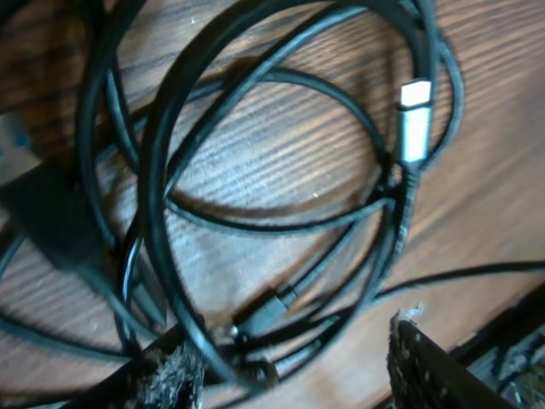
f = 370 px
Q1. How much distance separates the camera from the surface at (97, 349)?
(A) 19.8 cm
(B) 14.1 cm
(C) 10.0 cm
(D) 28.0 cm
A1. (B)

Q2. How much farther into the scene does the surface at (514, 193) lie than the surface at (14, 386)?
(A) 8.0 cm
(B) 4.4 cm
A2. (A)

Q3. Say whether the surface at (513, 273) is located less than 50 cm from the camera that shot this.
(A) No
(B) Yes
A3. (B)

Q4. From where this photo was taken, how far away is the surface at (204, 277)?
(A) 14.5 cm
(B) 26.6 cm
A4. (A)

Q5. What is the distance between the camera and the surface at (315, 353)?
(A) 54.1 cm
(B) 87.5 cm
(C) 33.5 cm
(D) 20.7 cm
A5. (D)

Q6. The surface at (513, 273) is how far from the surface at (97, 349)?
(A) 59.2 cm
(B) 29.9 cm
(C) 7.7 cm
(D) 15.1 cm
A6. (B)

